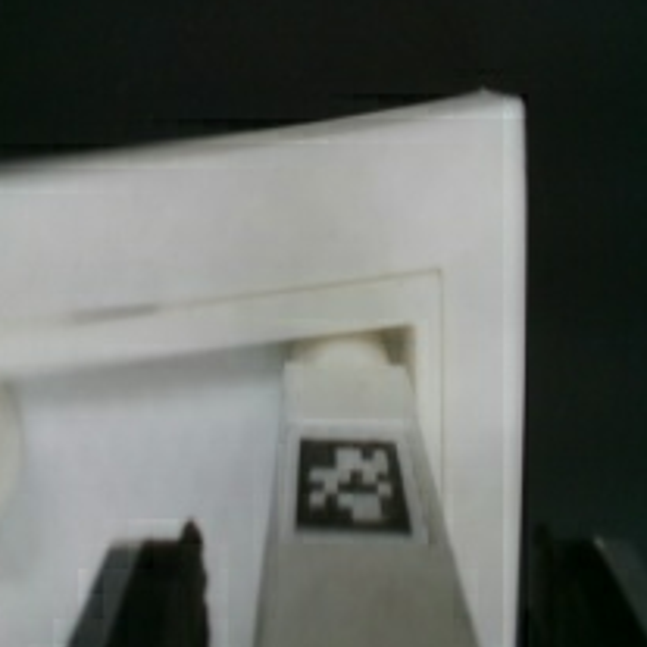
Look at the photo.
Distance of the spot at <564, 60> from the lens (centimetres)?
13.9 cm.

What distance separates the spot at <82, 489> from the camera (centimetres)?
15.8 cm.

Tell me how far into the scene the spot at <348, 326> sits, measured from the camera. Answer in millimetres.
122 mm.

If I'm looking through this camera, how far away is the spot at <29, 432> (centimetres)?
15.5 cm.

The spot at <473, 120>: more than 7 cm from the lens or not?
Yes.

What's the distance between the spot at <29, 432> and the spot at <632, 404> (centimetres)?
18.9 cm.

